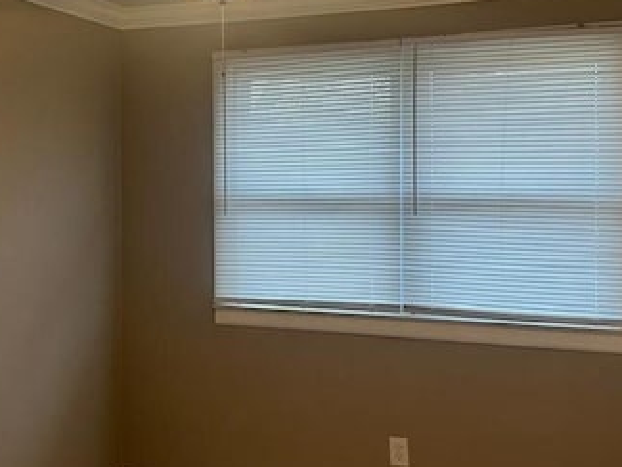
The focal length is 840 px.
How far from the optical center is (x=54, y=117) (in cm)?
356

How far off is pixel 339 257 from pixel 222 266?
22.7 inches

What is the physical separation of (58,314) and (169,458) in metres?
0.98

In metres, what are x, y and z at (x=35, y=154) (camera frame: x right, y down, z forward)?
(-1.16, -0.33, 3.45)

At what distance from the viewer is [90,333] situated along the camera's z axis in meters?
3.90

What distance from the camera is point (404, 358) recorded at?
3.74 m

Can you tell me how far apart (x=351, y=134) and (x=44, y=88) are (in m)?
1.35

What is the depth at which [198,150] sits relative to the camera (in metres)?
3.98

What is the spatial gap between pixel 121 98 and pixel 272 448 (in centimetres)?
183

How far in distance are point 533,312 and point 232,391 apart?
143cm

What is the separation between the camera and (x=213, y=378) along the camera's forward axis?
4034mm

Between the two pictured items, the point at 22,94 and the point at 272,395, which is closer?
the point at 22,94

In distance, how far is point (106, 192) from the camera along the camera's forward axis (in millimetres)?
3981

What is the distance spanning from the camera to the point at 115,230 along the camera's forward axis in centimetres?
407

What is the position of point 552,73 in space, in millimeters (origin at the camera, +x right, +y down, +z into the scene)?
(970, -649, 3440)

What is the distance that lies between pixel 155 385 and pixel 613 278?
2158 millimetres

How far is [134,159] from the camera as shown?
408 centimetres

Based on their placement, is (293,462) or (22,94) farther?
(293,462)

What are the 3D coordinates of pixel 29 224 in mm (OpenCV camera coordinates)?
(-1179, -35, 3435)

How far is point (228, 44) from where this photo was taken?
3.90m
